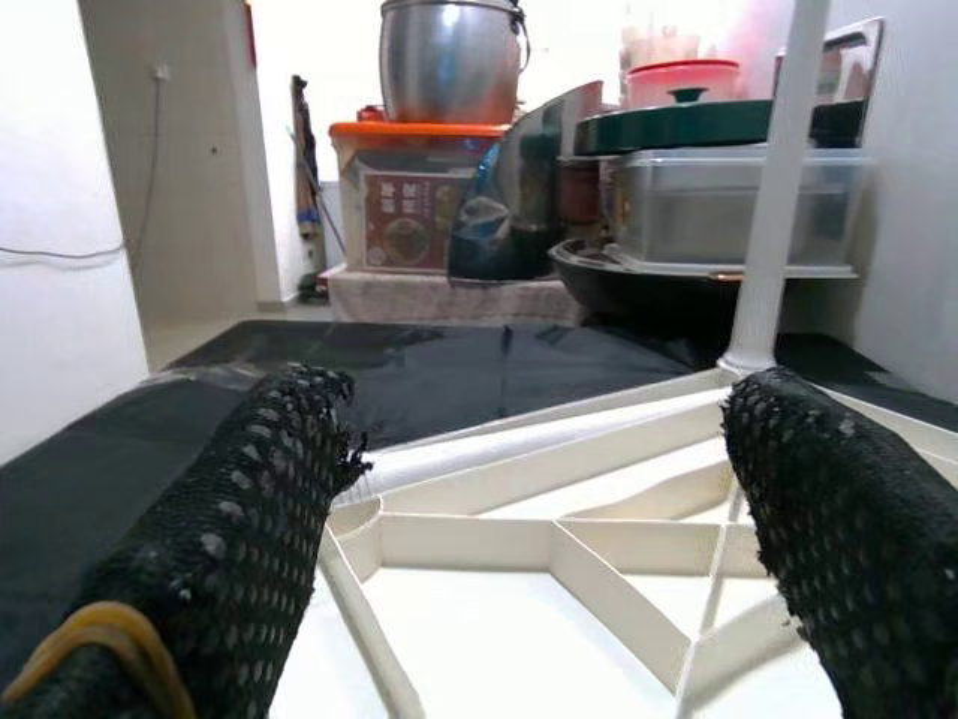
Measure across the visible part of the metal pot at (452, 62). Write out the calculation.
True size ≈ 26.5 cm
Edges: (380, 62), (518, 62)
Size in pixels = 518 - 380 = 138 px
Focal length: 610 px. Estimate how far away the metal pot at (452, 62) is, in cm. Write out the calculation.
Distance = focal length × true size / size in pixels = 610 × 26.5 / 138 = 117.1 cm
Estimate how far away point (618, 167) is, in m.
0.842
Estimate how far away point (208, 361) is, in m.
0.685
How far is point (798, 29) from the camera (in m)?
0.464
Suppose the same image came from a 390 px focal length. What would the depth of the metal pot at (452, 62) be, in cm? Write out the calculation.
Distance = focal length × true size / size in pixels = 390 × 26.5 / 138 = 74.9 cm
